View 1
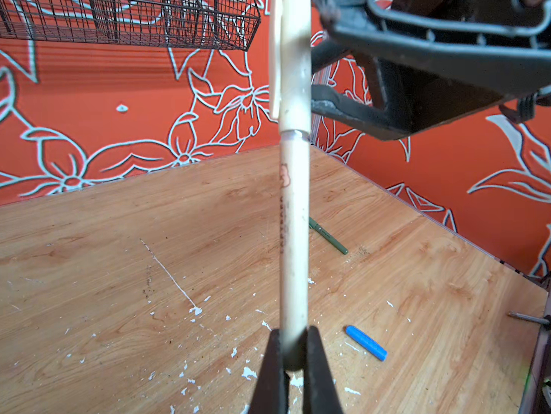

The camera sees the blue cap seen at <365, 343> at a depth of 347 millimetres.
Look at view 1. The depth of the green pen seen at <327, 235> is 506 millimetres.
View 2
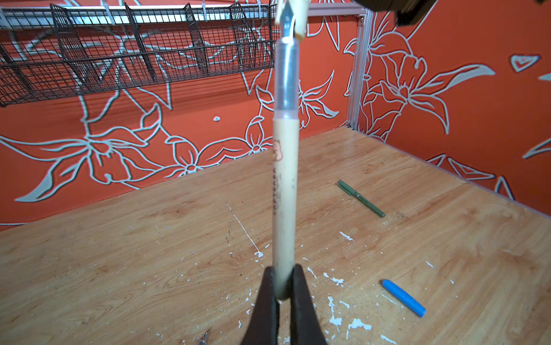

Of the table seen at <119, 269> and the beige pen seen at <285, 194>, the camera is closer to the beige pen.
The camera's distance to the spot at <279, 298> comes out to 73 millimetres.
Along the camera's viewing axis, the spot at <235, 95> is 618 millimetres out.
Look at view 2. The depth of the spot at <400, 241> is 373 millimetres.
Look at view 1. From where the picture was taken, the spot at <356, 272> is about 451 millimetres away.
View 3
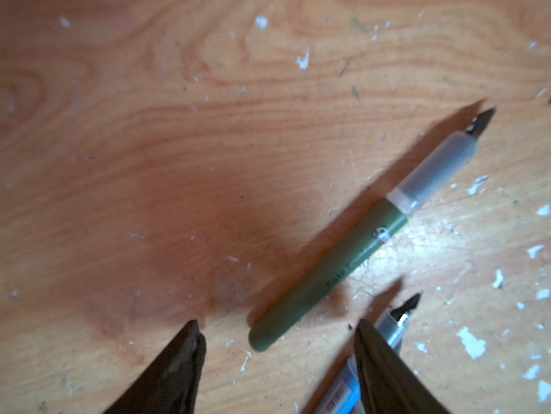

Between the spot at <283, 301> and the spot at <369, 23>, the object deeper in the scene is the spot at <283, 301>.
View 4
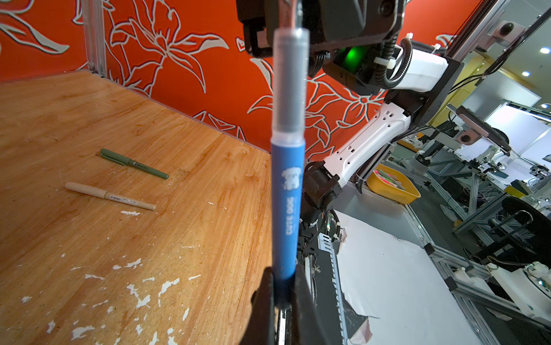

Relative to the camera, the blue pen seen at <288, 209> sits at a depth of 70 millimetres.
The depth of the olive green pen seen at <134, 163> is 408 millimetres.
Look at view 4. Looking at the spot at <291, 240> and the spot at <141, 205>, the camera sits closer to the spot at <291, 240>.
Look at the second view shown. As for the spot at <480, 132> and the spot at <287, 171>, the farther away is the spot at <480, 132>.
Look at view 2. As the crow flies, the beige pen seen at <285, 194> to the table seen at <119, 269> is 454 millimetres.
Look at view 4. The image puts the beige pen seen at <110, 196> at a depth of 337 millimetres.
